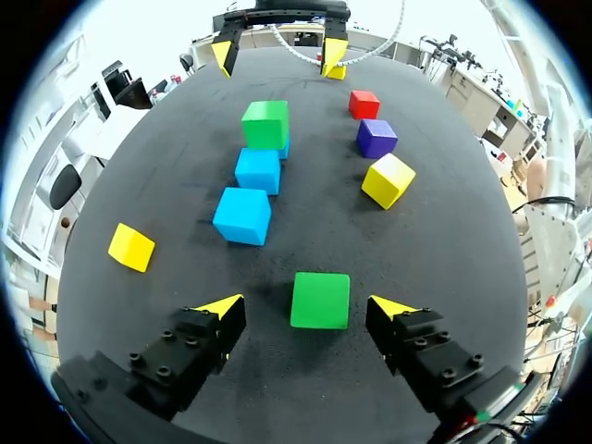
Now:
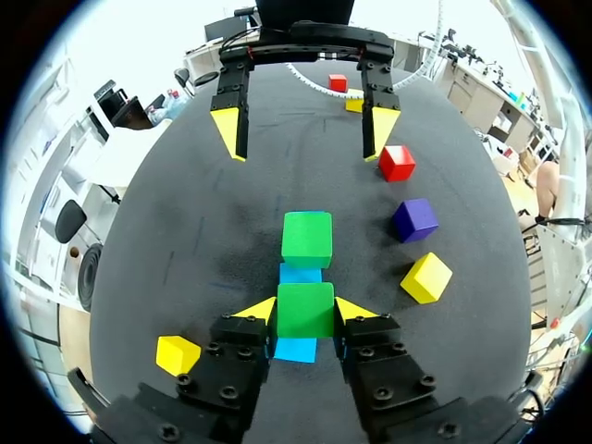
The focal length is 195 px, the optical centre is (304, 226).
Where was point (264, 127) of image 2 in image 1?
[253, 85]
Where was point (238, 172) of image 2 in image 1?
[225, 112]
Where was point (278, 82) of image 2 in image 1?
[272, 59]
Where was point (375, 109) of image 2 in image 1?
[327, 39]
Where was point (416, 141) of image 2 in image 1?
[390, 100]
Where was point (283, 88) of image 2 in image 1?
[276, 63]
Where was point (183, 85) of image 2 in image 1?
[187, 69]
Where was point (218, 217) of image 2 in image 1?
[201, 140]
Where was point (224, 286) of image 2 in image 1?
[192, 185]
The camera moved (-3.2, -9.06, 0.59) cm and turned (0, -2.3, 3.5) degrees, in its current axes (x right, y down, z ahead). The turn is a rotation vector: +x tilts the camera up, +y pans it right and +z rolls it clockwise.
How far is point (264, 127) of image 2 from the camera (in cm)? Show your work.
In image 1: (253, 85)
Lens distortion: too large to triangulate
Estimated depth ≈ 27.1 cm
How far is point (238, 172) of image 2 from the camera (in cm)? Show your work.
In image 1: (225, 112)
Lens distortion: too large to triangulate
Estimated depth ≈ 23.0 cm
